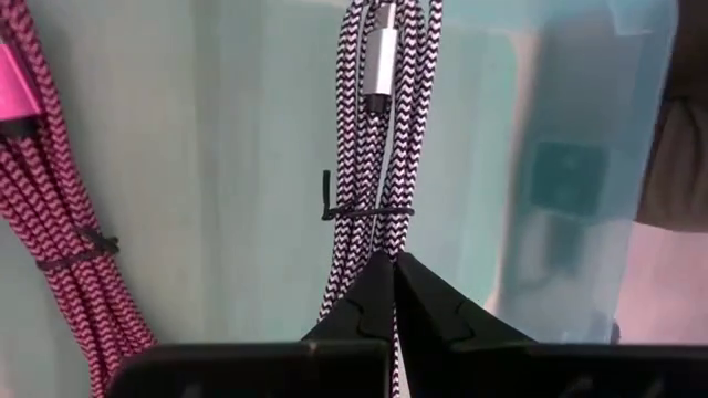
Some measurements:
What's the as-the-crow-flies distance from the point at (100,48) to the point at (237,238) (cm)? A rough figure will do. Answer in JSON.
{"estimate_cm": 8}
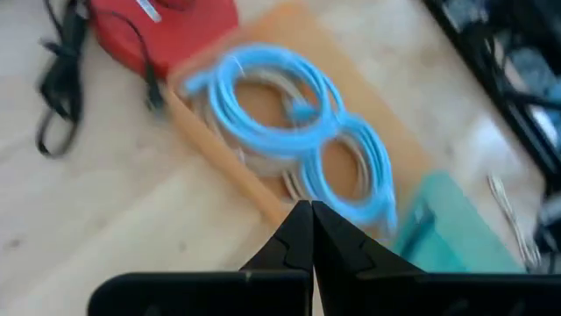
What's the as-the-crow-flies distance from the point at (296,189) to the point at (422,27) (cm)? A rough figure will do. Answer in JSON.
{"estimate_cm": 45}
